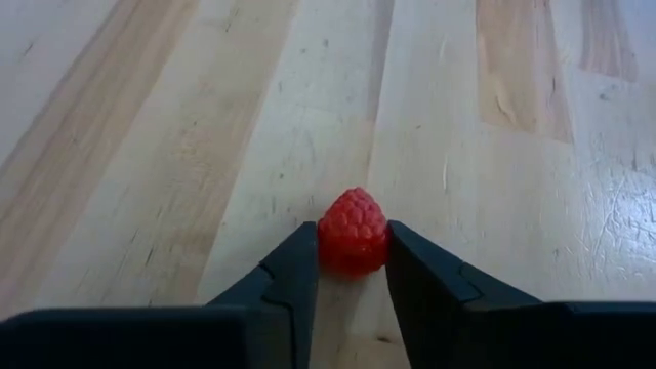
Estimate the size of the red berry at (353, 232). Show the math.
Physical size ≈ 2.7 cm
Opposite edges: (353, 189), (353, 277)
Apparent size = 277 - 189 = 88 px
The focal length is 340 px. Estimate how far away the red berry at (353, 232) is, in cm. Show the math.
Distance from the camera = focal length * physical size / apparent size = 340 * 2.7 / 88 = 10.4 cm
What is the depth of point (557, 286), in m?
0.11
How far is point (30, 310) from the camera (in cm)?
9.3
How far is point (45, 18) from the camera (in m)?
0.14
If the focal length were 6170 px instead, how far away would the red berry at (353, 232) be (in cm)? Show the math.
Distance from the camera = focal length * physical size / apparent size = 6170 * 2.7 / 88 = 189.3 cm
